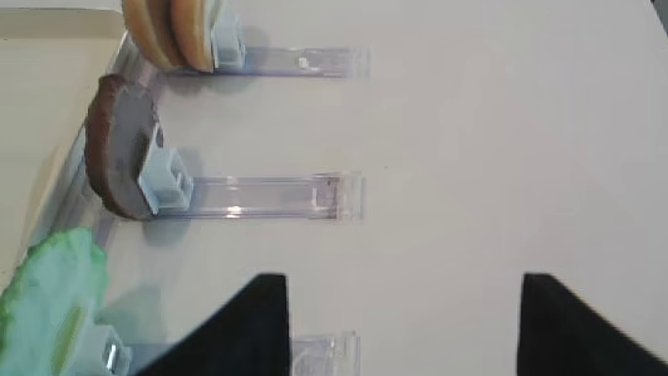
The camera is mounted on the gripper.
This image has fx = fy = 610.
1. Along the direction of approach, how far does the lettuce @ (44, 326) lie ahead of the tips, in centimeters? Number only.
13.7
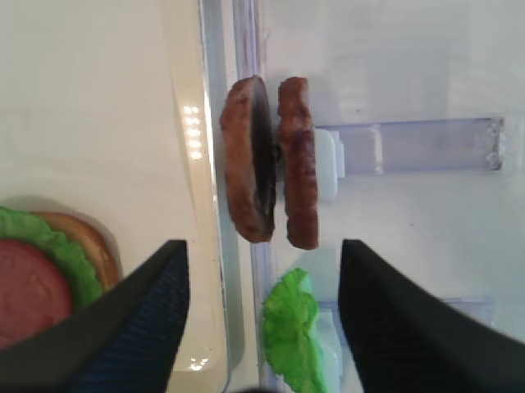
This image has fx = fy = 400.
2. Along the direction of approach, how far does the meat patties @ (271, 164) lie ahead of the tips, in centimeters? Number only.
9.3
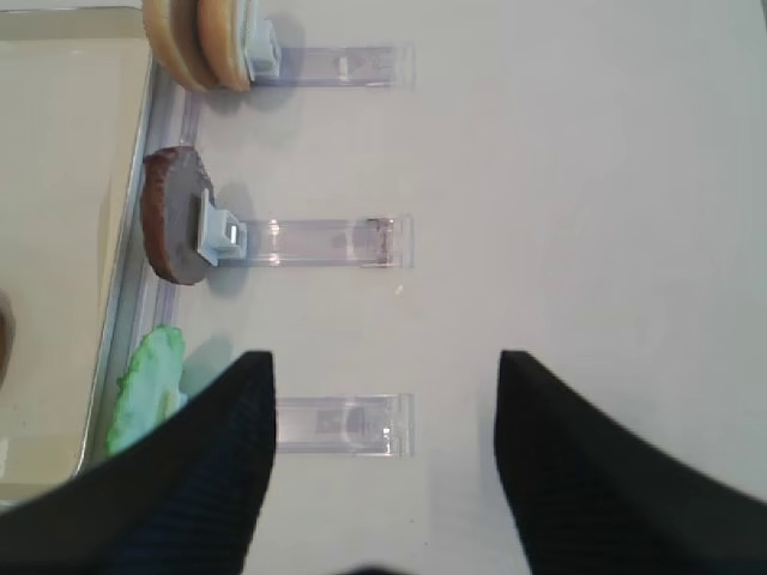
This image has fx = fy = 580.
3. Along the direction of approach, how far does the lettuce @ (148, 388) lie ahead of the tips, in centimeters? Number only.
16.7
